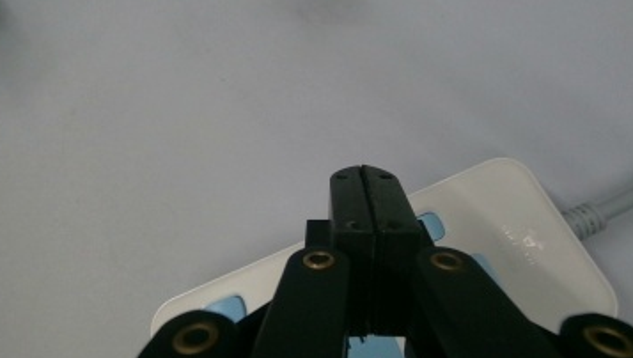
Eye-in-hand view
<question>Along the viewing direction, how far away is the point at 628,162?
(A) 16.8 cm
(B) 10.6 cm</question>
<answer>A</answer>
<question>In this picture, how far from the camera is the point at 7,119?
(A) 11.0 cm
(B) 26.4 cm
(C) 41.0 cm
(D) 17.0 cm</question>
<answer>B</answer>
<question>quick q: the point at 545,201 under 7.2 cm from the cam?
(A) Yes
(B) No</question>
<answer>B</answer>
<question>Which is closest to the camera between the point at 188,55 and the point at 282,241?
(A) the point at 282,241
(B) the point at 188,55</question>
<answer>A</answer>
<question>Between the point at 390,342 and the point at 282,241, how far is it?
(A) 12.0 cm
(B) 7.3 cm</question>
<answer>B</answer>
<question>Estimate the distance from the camera to the point at 610,128.
(A) 17.5 cm
(B) 8.1 cm
(C) 3.7 cm
(D) 37.7 cm</question>
<answer>A</answer>
<question>Say the depth of the point at 390,342.
(A) 5.1 cm
(B) 3.2 cm
(C) 8.3 cm
(D) 13.4 cm</question>
<answer>D</answer>
